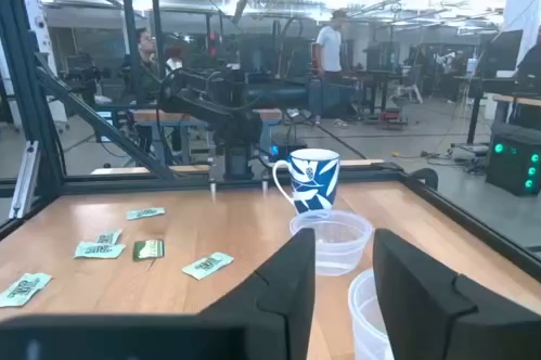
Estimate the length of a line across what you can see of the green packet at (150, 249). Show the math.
Actual size ≈ 4.3 cm
Opposite edges: (133, 249), (164, 249)
Apparent size = 164 - 133 = 31 px
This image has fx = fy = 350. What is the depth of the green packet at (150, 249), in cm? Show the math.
Distance from the camera = focal length · actual size / apparent size = 350 · 4.3 / 31 = 48.5 cm
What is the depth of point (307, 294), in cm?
8.3
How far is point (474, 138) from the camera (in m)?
4.292
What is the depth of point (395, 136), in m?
4.641
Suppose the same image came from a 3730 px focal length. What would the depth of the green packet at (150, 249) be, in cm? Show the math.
Distance from the camera = focal length · actual size / apparent size = 3730 · 4.3 / 31 = 517.4 cm
